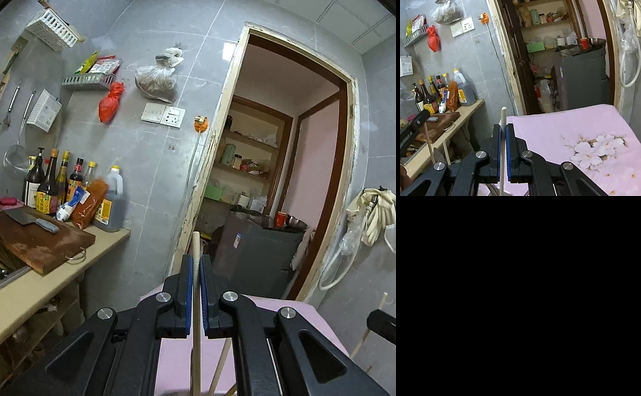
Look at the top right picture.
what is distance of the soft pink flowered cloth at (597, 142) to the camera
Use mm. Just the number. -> 342
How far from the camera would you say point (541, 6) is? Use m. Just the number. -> 1.682
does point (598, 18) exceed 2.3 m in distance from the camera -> No
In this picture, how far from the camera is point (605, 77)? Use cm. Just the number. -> 104.2
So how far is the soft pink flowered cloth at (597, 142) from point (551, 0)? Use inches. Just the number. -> 79.4
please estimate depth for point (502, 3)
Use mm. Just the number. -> 1278
